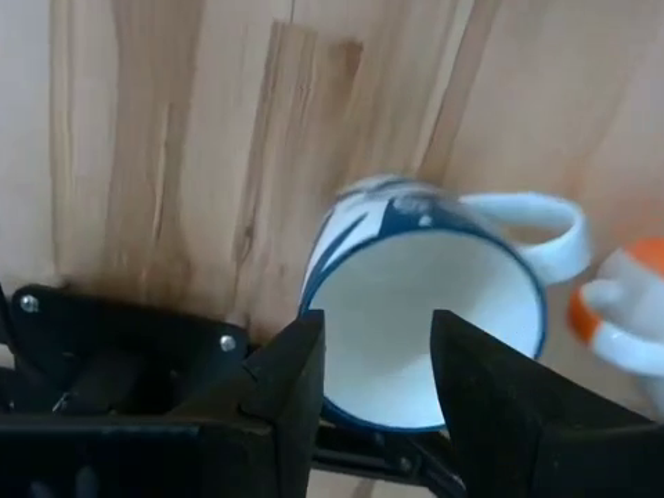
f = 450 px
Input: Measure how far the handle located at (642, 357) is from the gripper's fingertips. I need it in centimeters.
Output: 13.4
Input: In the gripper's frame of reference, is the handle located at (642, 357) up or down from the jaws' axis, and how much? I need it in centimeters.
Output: down: 4.6
